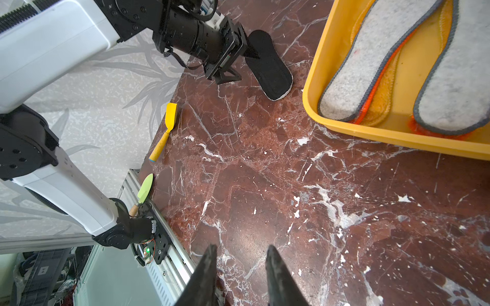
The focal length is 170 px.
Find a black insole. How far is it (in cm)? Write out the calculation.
Location: (273, 74)
Endpoints: (252, 72), (279, 57)
Apparent span = sqrt((279 - 252)^2 + (72 - 57)^2) = 31 px
True span: about 7.0 cm
Depth = focal length * true span / apparent span = 170 * 7.0 / 31 = 38.4 cm
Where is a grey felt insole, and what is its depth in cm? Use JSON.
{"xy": [393, 17], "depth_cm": 25.3}
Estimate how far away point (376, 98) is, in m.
0.26
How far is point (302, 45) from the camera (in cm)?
37.4
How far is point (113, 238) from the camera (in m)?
0.41
